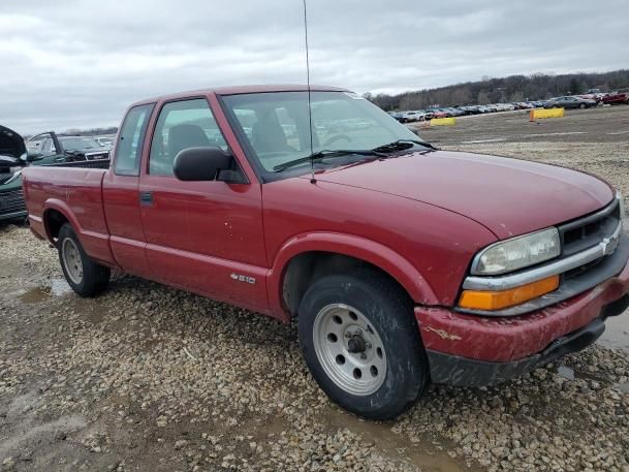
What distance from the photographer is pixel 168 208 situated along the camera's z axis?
3.86 m

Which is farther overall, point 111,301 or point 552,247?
point 111,301

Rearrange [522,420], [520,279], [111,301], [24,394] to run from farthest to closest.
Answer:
1. [111,301]
2. [24,394]
3. [522,420]
4. [520,279]

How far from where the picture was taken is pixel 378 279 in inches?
109

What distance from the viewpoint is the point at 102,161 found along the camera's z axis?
6377 mm

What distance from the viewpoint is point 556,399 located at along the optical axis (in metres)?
3.03

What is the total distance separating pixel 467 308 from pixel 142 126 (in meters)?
3.08

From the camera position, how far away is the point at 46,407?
11.2ft

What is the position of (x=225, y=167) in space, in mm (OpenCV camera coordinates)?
(-547, -420, 3317)

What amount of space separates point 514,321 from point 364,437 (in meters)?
1.02

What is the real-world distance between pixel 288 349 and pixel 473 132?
30.1 m

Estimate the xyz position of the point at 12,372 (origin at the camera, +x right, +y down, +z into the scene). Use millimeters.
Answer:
(-2211, 999, 3956)

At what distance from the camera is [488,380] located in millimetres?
2493

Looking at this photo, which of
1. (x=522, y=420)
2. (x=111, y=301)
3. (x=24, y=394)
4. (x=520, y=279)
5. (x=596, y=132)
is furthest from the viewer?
(x=596, y=132)

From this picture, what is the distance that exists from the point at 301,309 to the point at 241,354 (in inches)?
39.4

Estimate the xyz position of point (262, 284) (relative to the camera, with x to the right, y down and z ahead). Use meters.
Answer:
(-0.32, 0.30, 3.31)

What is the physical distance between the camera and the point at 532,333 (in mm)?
2384

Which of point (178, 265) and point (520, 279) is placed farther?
point (178, 265)

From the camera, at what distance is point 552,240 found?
8.28ft

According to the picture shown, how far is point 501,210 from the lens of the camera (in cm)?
253

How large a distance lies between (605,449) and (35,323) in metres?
4.57

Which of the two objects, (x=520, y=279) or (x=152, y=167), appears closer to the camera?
(x=520, y=279)

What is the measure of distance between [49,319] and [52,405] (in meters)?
1.77
